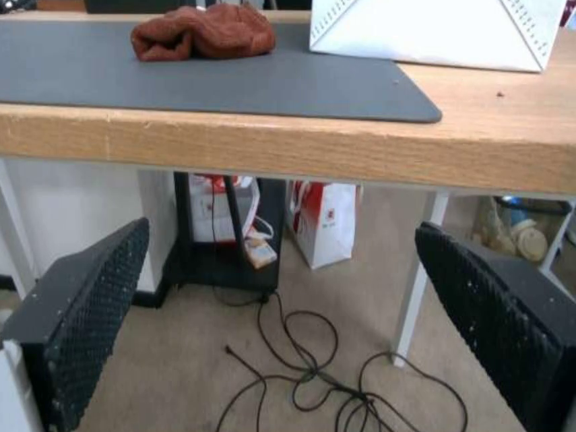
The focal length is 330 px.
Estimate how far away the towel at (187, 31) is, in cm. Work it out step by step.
Actual span ≈ 13.5 cm
Edges: (130, 34), (272, 29)
Span in the image = √((272 - 130)² + (34 - 29)²) = 142 px
Depth = focal length × actual span / span in the image = 330 × 13.5 / 142 = 31.4 cm
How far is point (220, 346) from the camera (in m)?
1.075
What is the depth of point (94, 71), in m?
0.275
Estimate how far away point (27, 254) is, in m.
1.197
